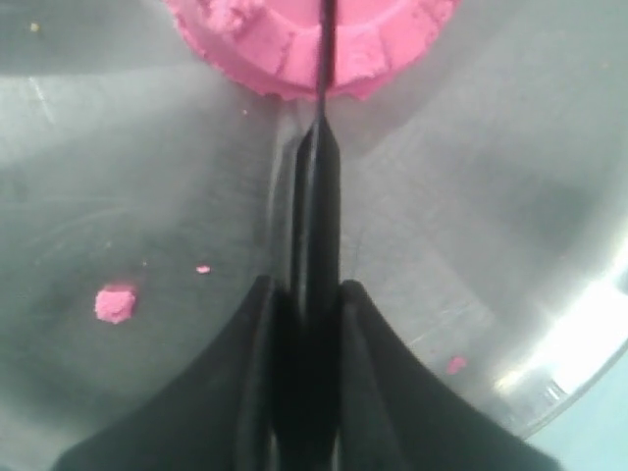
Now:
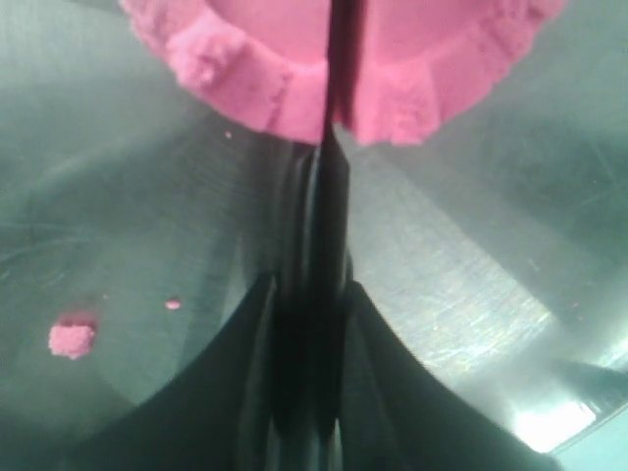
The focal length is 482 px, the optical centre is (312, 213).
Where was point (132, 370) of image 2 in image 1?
[168, 334]
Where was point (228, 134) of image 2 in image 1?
[244, 111]
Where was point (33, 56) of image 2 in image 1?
[102, 53]
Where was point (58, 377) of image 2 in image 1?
[102, 342]
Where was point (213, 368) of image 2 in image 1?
on the gripper
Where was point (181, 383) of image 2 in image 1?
on the gripper
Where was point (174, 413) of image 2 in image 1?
on the gripper
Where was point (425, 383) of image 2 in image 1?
on the gripper
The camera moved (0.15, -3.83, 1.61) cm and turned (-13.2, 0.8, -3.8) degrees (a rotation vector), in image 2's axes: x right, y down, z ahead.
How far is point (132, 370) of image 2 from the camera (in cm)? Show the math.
In image 1: (168, 334)
Lens distortion: small
Without the rotation = (168, 334) rotated by (13.2, -0.8, 3.8) degrees = (161, 211)
Disparity in y = 211 - 370 = -159 px
Pixels from centre = 211 - 213 = -2 px
Depth = (focal length × move down - pixels from centre × move ahead) / disparity = (482 × (-3.83) - (-2) × 1.61) / (-159) = (-1846.06 - (-3.22)) / (-159) = -1842.84 / (-159) = 11.6 cm
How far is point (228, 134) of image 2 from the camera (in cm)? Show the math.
In image 1: (244, 111)
Lens distortion: small
Without the rotation = (244, 111) rotated by (13.2, -0.8, 3.8) degrees = (243, -19)
Disparity in y = -19 - 134 = -153 px
Pixels from centre = -19 - 213 = -232 px
Depth = (focal length × move down - pixels from centre × move ahead) / disparity = (482 × (-3.83) - (-232) × 1.61) / (-153) = (-1846.06 - (-373.52)) / (-153) = -1472.54 / (-153) = 9.6 cm
